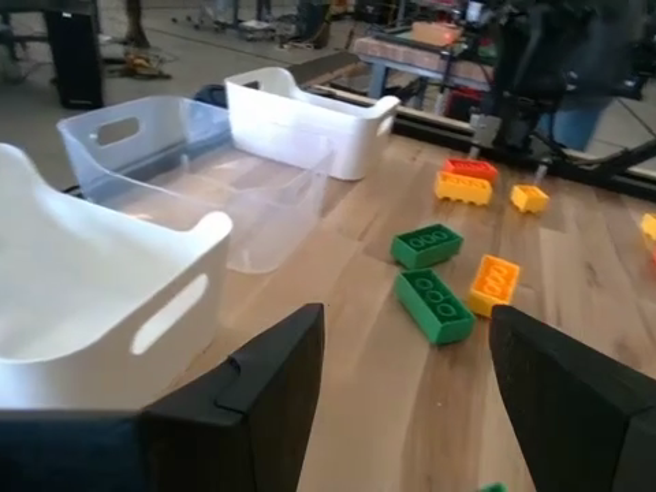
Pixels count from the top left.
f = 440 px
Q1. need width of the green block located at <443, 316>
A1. About 3.5 cm.

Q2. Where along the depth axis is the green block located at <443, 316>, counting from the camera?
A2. I'd estimate 32.1 cm.

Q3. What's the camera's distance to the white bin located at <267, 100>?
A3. 51.4 cm from the camera.

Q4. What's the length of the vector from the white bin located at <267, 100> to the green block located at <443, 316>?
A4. Looks like 34.2 cm.

